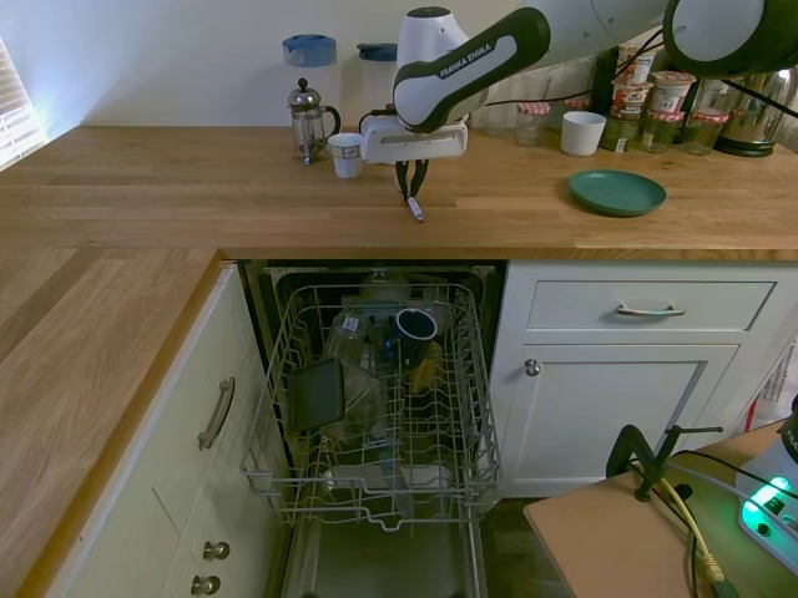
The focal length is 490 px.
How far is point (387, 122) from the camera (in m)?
0.864
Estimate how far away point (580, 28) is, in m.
0.557
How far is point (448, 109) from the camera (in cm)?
68.2
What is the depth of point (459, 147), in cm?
92.9
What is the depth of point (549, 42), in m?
0.571
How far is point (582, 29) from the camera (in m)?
0.557
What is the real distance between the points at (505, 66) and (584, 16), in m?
0.098
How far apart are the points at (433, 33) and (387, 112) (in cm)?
15.7
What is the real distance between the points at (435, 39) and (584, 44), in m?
0.254
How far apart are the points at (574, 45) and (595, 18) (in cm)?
3.6
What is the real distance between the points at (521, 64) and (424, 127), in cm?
17.1
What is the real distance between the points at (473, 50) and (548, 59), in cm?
9.3
